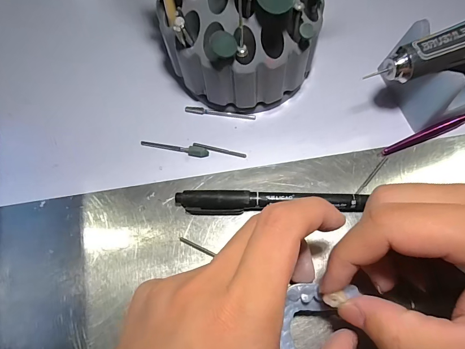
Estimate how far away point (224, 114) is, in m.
0.22
